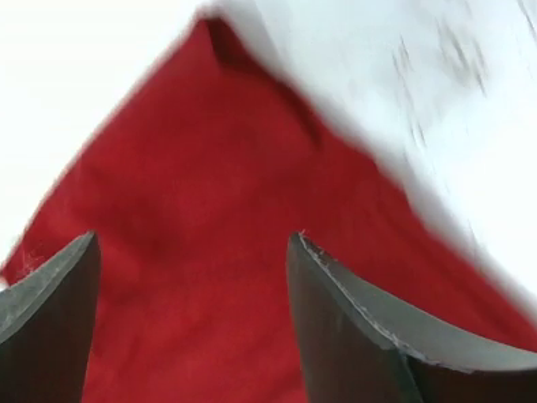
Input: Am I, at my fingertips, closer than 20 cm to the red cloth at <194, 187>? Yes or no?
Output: yes
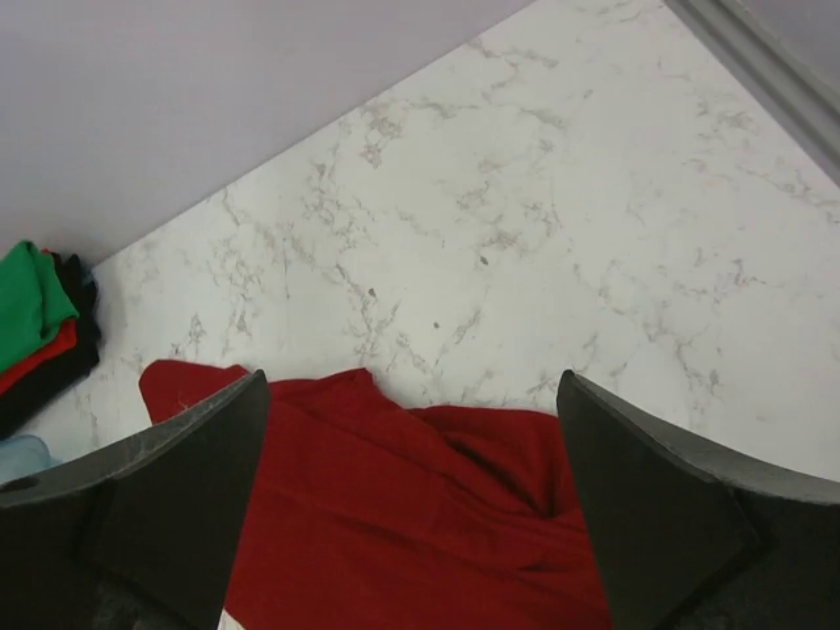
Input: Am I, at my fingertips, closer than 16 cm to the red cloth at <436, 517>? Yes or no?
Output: no
